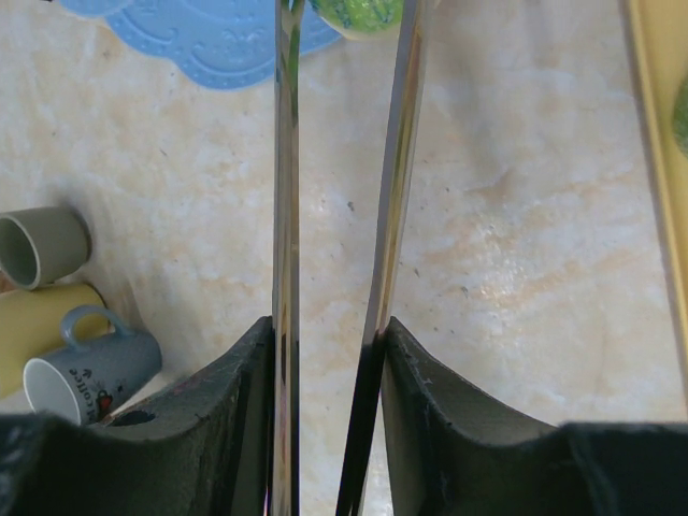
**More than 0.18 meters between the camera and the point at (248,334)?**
no

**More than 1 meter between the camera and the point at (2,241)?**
no

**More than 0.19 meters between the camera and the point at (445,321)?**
yes

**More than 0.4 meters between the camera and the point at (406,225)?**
no

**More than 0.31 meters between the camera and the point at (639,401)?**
no

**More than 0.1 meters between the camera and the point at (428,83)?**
yes

